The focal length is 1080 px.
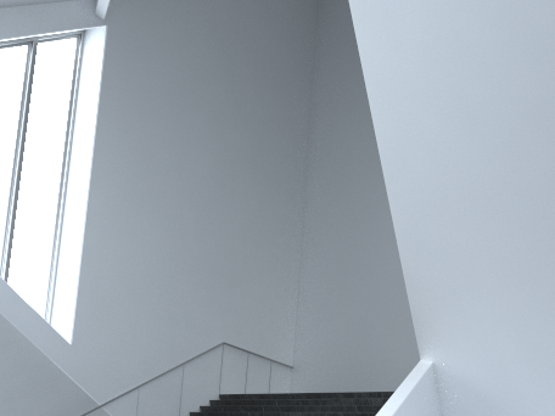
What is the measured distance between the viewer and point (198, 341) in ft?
71.5

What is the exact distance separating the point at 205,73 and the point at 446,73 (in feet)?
34.6

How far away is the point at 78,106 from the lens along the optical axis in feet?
63.7

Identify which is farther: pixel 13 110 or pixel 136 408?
pixel 136 408

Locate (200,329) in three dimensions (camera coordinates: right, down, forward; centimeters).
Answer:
(-157, 247, 2188)

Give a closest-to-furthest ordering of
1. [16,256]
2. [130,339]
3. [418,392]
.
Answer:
[418,392] → [16,256] → [130,339]

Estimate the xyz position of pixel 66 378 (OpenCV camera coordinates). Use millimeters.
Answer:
(-3555, 2880, 17845)

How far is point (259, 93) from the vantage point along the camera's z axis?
81.7ft

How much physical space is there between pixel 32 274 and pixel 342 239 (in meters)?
9.36

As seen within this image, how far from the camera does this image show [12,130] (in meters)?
18.0

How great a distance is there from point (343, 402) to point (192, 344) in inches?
140

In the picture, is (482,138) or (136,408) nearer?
(482,138)

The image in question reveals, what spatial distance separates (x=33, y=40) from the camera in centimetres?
1850

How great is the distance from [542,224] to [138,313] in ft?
29.2

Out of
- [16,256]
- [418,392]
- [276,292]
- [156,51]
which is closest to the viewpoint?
[418,392]

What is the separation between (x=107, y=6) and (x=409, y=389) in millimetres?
8603

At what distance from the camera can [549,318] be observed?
46.9ft

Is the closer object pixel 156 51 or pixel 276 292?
pixel 156 51

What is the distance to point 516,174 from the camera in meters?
13.1

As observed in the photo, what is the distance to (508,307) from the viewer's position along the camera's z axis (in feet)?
48.2

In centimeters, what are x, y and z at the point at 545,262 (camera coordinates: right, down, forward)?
(327, 68, 1370)

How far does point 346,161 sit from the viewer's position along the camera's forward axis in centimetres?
2615

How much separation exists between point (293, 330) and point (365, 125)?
510 cm
